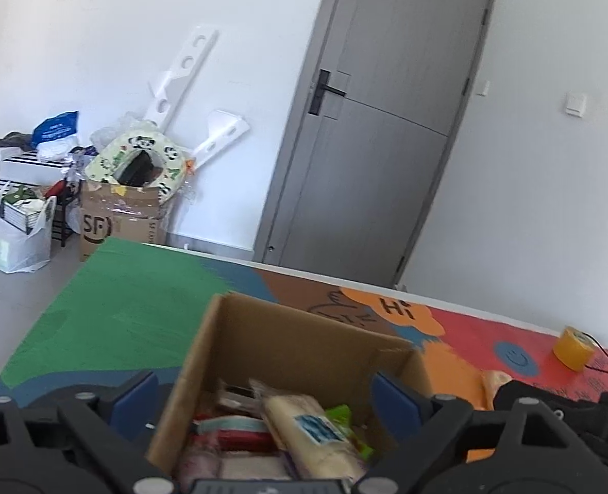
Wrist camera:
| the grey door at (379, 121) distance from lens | 181.2 centimeters |
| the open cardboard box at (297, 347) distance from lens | 26.7 centimeters |
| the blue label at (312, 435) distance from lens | 21.5 centimeters |
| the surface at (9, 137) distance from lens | 147.7 centimeters |
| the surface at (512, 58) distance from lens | 142.3 centimeters |
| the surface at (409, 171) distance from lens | 193.6 centimeters |
